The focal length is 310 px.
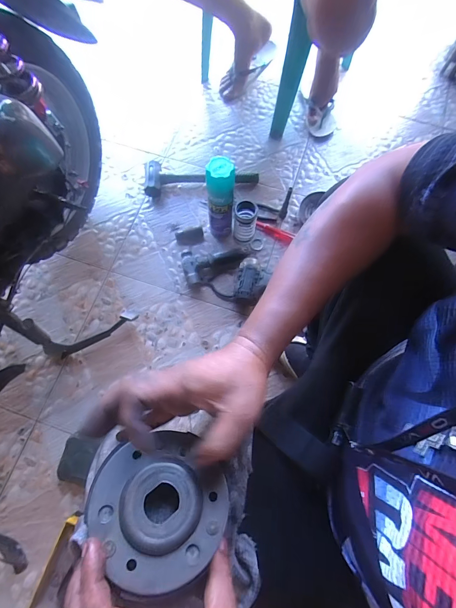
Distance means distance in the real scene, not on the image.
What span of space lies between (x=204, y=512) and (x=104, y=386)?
1.896ft

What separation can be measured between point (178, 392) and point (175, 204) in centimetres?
77.2

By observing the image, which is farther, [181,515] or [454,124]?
[454,124]

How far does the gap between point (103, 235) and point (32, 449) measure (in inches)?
22.17

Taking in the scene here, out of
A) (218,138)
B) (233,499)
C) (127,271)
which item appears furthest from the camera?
(218,138)

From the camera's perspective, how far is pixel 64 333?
785mm

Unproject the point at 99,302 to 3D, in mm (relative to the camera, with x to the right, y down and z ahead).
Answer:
(-339, -4, 814)

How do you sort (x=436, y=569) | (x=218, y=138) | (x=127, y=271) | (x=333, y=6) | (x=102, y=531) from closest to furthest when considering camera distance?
(x=436, y=569), (x=102, y=531), (x=333, y=6), (x=127, y=271), (x=218, y=138)

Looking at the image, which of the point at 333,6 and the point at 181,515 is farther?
the point at 333,6

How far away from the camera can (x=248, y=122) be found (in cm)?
103.5

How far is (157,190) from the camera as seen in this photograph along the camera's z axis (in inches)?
35.43

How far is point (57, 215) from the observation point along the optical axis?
646 millimetres

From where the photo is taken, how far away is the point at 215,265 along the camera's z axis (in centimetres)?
82.9

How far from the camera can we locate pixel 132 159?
3.299 feet

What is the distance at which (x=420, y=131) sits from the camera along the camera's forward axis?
1.026 metres

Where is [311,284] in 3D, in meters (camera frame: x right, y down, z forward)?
(0.081, -0.019, 0.300)

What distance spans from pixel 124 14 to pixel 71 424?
123.2cm

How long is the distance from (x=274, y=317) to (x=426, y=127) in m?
1.138

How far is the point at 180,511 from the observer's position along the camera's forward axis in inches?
9.73

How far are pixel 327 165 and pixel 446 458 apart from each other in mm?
949

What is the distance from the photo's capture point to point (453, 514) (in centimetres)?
20.3

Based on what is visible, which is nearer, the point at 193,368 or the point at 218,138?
the point at 193,368

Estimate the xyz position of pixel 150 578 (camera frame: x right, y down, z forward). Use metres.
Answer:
(-0.057, 0.201, 0.226)
